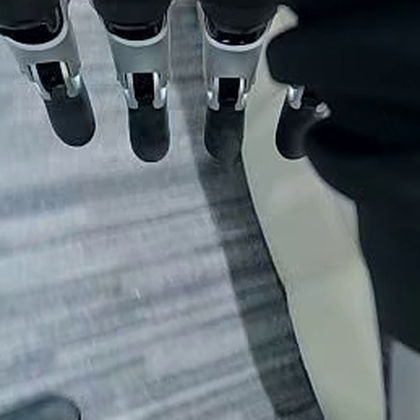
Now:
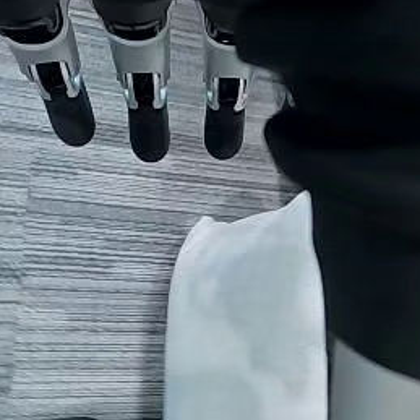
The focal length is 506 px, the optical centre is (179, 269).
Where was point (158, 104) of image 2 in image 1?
on the gripper
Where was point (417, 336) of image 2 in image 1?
on the gripper
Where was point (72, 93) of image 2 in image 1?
on the gripper
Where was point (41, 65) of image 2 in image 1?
on the gripper
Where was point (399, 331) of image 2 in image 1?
on the gripper
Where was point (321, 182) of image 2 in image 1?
on the gripper
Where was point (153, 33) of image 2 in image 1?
on the gripper
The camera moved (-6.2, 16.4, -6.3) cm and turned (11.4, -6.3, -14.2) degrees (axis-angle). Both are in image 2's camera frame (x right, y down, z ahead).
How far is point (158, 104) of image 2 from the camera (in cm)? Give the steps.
In image 1: it moves with the camera, so can't triangulate
Depth by eye ≈ 18.0 cm
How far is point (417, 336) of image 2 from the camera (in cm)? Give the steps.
In image 1: it moves with the camera, so can't triangulate
Depth by eye ≈ 6.1 cm
